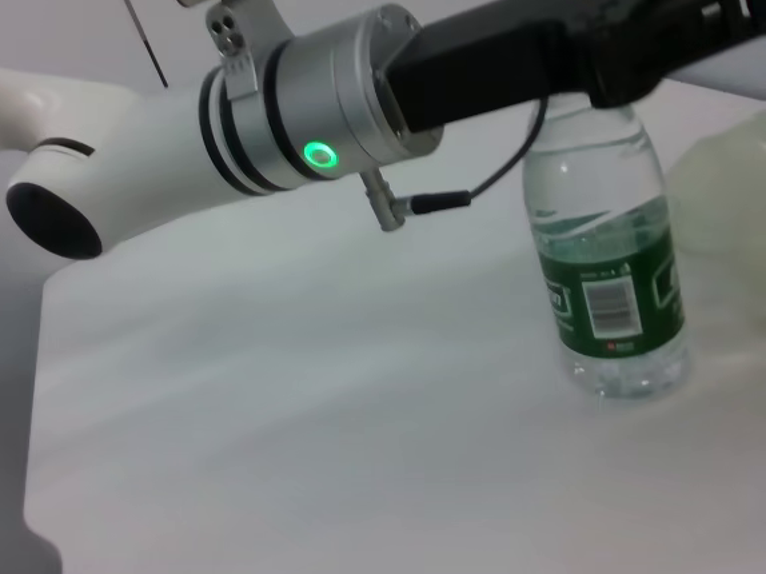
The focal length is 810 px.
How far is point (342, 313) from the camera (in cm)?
55.6
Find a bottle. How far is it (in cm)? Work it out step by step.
Pixel: (606, 289)
Endpoints: (541, 258), (670, 234)
Apparent size = √((670 − 541)² + (258 − 234)²) = 131 px
True size ≈ 5.6 cm
Depth = focal length × true size ÷ apparent size = 810 × 5.6 ÷ 131 = 34.6 cm
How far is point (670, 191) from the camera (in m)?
0.444
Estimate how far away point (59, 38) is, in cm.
75.4
